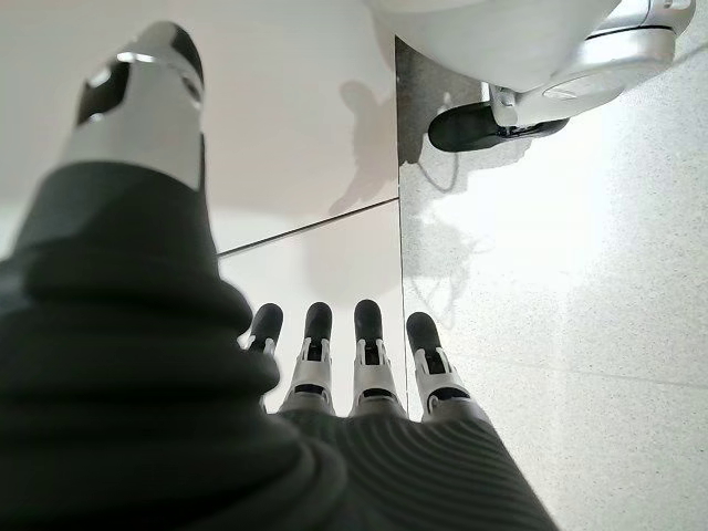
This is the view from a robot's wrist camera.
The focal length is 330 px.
[request] What's the depth to pixel [447, 293]? Roughly is fine.
[reply] approx. 615 mm
[request] What's the depth to pixel [488, 266]? Roughly is fine.
[reply] approx. 576 mm
[request] What's the depth to pixel [478, 326]? Roughly is fine.
[reply] approx. 603 mm
